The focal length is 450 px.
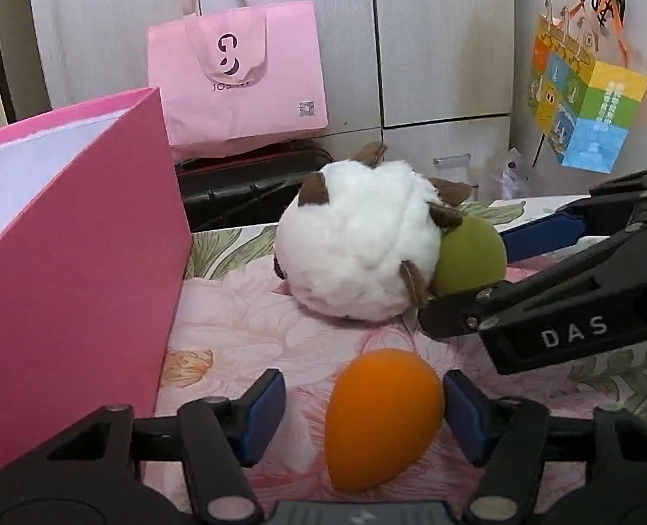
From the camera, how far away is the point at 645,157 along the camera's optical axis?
0.576 m

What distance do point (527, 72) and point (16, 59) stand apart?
1.228 m

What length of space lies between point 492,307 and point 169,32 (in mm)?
785

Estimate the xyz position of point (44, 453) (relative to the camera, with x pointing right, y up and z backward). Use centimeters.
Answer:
(-5.3, -3.5, -6.6)

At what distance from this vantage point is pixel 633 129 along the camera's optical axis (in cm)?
58.9

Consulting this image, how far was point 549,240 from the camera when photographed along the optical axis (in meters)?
0.207

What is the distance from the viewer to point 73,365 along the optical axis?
118mm

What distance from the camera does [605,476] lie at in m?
0.058

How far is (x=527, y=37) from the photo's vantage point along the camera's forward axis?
0.858 metres

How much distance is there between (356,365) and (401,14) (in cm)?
89.3

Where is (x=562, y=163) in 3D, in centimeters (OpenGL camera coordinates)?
(38.7, 16.5, -64.7)

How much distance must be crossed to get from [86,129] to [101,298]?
6.06 inches

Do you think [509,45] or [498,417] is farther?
[509,45]

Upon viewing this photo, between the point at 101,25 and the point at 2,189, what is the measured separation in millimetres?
648

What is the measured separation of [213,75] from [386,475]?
741 mm

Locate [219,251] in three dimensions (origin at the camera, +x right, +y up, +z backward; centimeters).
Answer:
(-6.7, 0.7, -28.5)

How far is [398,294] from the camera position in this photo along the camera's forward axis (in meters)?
0.192

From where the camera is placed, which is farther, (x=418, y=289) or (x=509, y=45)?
(x=509, y=45)

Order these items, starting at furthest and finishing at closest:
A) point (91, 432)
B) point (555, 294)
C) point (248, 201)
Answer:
point (248, 201) → point (555, 294) → point (91, 432)

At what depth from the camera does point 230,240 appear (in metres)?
0.295

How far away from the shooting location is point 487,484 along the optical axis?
6.3cm

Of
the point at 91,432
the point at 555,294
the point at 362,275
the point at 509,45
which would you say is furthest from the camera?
the point at 509,45
